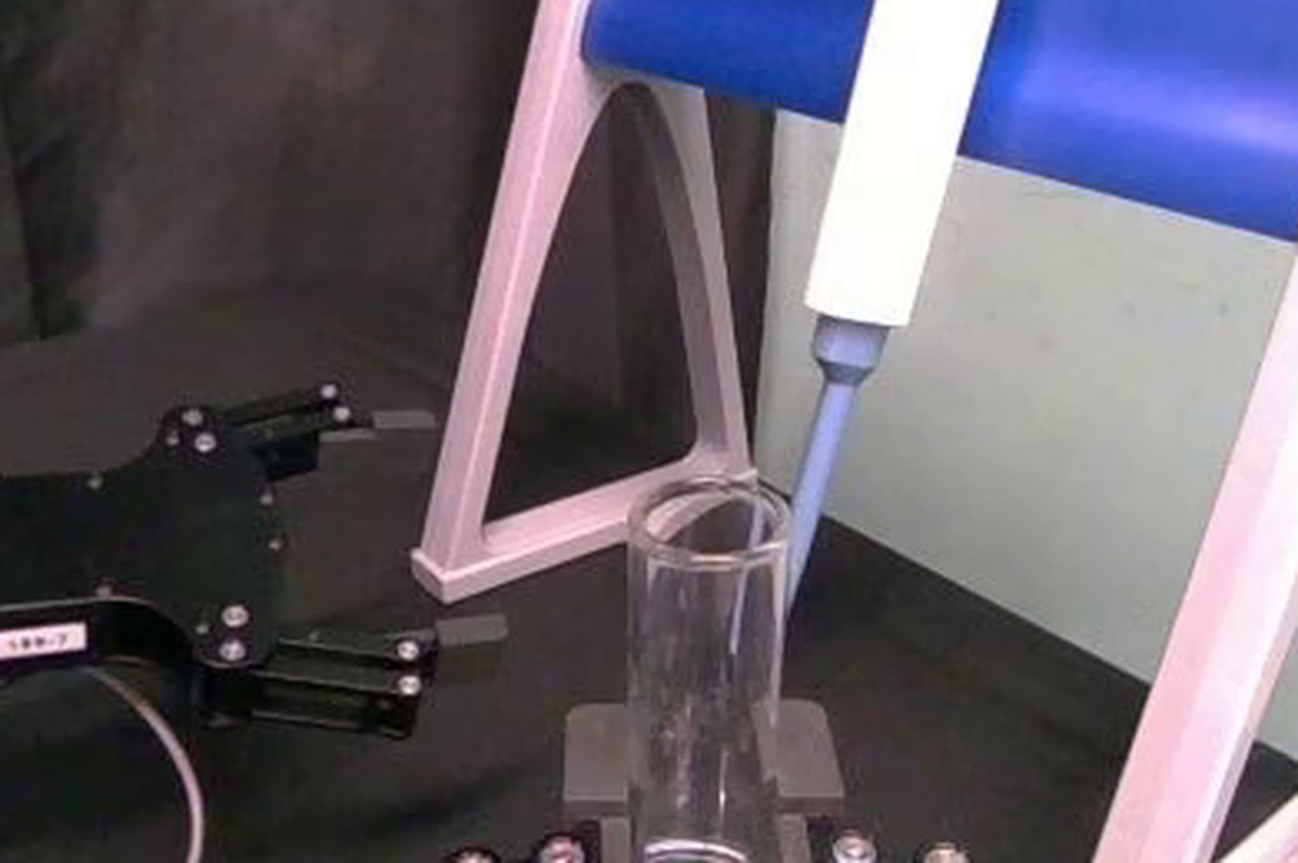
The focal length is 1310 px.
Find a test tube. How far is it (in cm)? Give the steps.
Position in the image: (705, 536)
Edge pixels: (632, 743), (771, 743)
Apparent size = 771 - 632 = 139 px
Physical size ~ 1.5 cm
Distance from the camera = focal length * physical size / apparent size = 1310 * 1.5 / 139 = 14.1 cm
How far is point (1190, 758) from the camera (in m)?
0.28
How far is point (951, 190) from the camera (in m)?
0.82
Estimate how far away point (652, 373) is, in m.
0.95
